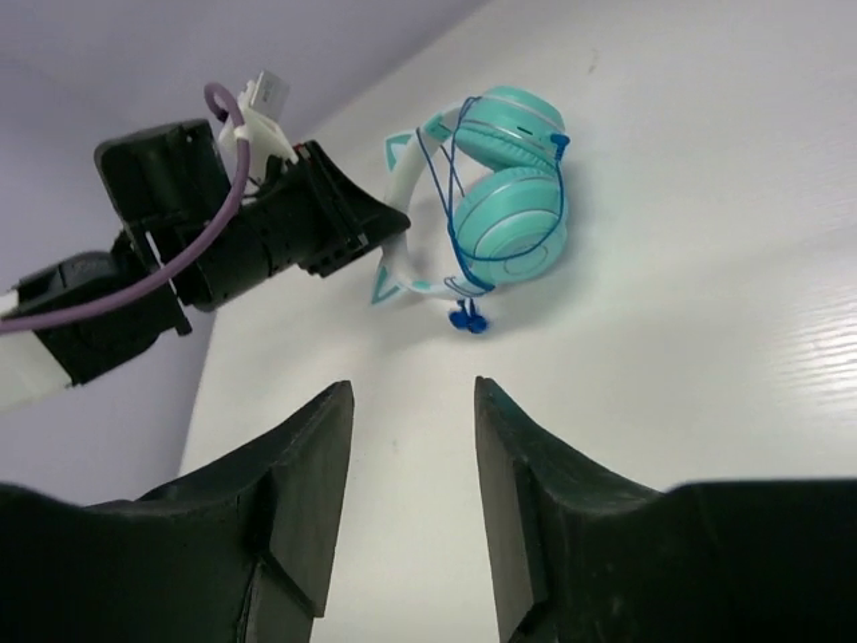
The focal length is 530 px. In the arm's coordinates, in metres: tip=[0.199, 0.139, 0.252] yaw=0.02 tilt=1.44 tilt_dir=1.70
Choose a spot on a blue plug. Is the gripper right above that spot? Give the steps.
Blue plug: pixel (465, 319)
Spot straight below the gripper: (701, 509)
Offset right in the picture ≈ -0.144 m
Offset up in the picture ≈ 0.173 m
Picture right, in the arm's axes = (cos(yaw), sin(yaw)) = (cos(0.02), sin(0.02)) = (1.000, 0.020)
Picture up, in the arm's axes = (-sin(yaw), cos(yaw)) = (-0.020, 1.000)
Move = offset right · picture right + offset up · picture up = -0.144 · (1.000, 0.020) + 0.173 · (-0.020, 1.000) = (-0.147, 0.170) m
Goal = tip + move = (0.199, 0.139) + (-0.147, 0.170) = (0.052, 0.309) m
Length of the move = √((-0.147)² + 0.170²) = 0.225 m
Lined up (within 0.02 m)? 0.225 ≥ 0.02, so no
